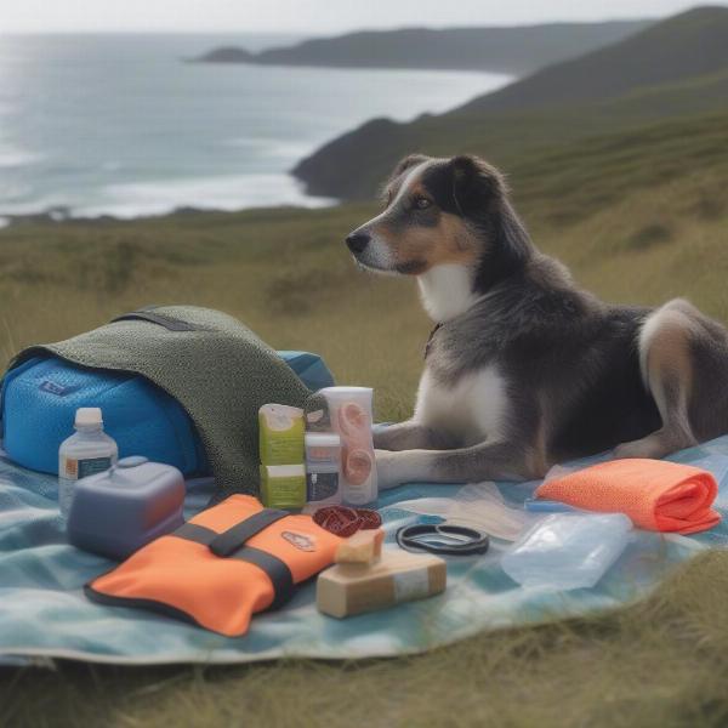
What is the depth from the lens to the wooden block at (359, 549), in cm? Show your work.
Opposite edges: (336, 547), (382, 547)
Real size across the line of sight: about 13.3 cm
Size in the image = 382 - 336 = 46 px
Focal length: about 1080 px
Depth = focal length * real size / size in the image = 1080 * 13.3 / 46 = 312.3 cm
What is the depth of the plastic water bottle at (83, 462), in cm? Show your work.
Opposite edges: (99, 408), (66, 517)
Real size across the line of sight: about 40.9 cm
Size in the image = sqrt((99 - 66)^2 + (517 - 408)^2) = 114 px
Depth = focal length * real size / size in the image = 1080 * 40.9 / 114 = 387.5 cm
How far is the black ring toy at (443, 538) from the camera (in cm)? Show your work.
Opposite edges: (396, 537), (489, 542)
Real size across the line of sight: about 31.4 cm
Size in the image = sqrt((489 - 396)^2 + (542 - 537)^2) = 93 px
Depth = focal length * real size / size in the image = 1080 * 31.4 / 93 = 364.6 cm
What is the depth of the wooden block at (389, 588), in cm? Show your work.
Opposite edges: (316, 597), (445, 564)
Real size across the line of sight: about 38.9 cm
Size in the image = sqrt((445 - 316)^2 + (597 - 564)^2) = 133 px
Depth = focal length * real size / size in the image = 1080 * 38.9 / 133 = 315.9 cm
